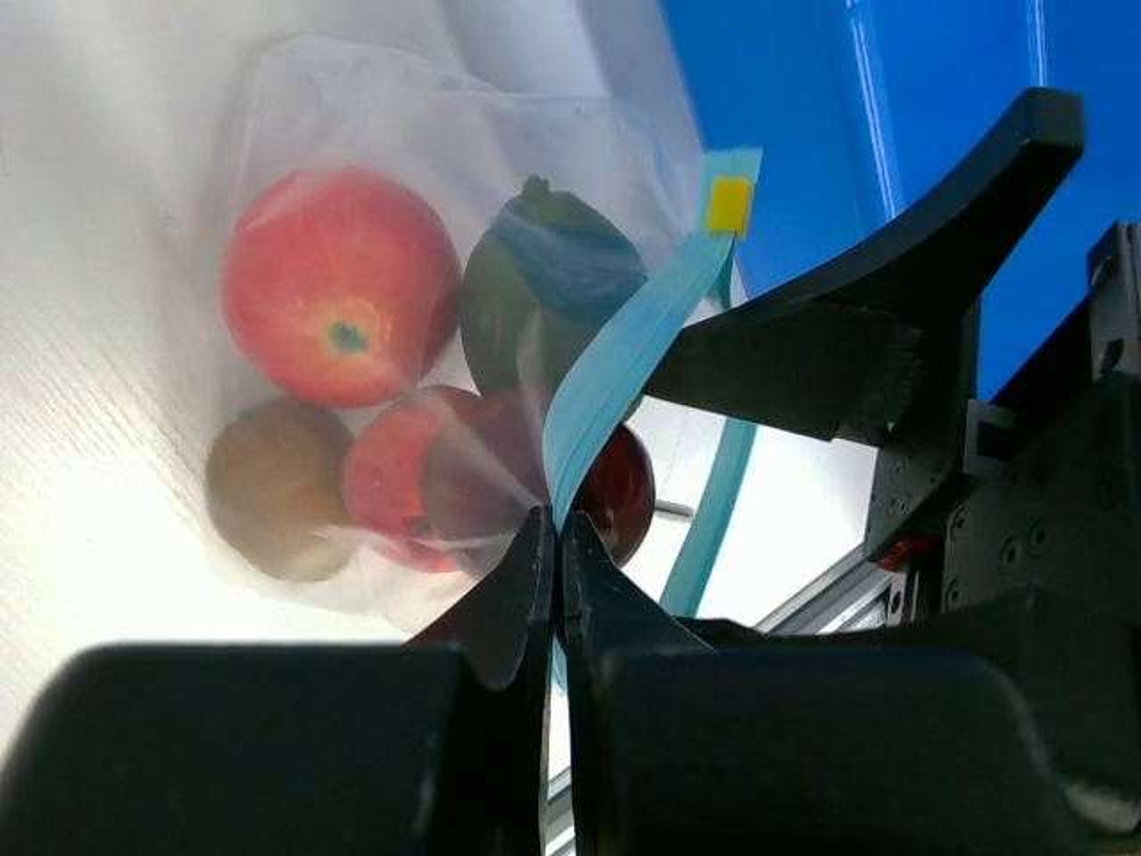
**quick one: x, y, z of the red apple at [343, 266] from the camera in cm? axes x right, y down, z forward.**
(-7.7, -5.6, 23.2)

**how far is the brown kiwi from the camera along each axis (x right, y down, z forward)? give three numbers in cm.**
(-11.9, 1.1, 27.7)

